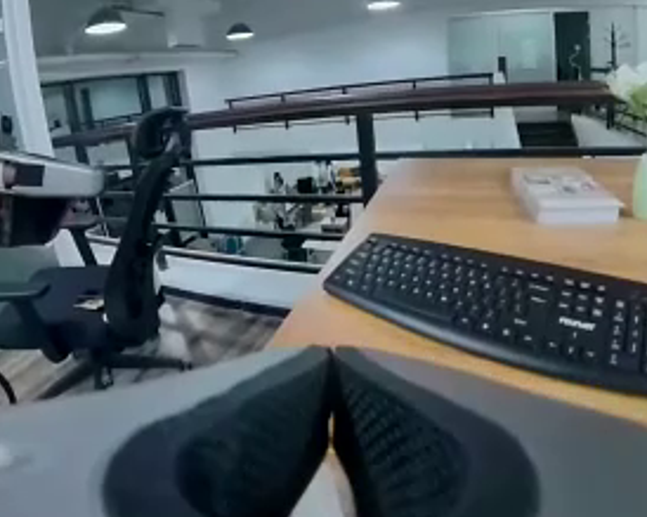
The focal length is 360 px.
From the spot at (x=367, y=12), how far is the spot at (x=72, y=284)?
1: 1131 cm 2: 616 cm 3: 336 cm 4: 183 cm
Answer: 2
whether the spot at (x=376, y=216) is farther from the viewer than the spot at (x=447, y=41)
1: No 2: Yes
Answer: 1
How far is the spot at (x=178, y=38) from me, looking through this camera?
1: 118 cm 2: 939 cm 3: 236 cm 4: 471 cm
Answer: 4
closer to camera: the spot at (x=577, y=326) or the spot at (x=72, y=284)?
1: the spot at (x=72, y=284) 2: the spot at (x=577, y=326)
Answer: 2
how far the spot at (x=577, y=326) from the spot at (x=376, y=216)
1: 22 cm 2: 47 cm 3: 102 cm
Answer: 2
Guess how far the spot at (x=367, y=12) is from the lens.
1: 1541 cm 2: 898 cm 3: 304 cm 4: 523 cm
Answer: 4
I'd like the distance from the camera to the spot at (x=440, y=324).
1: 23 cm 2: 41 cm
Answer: 2
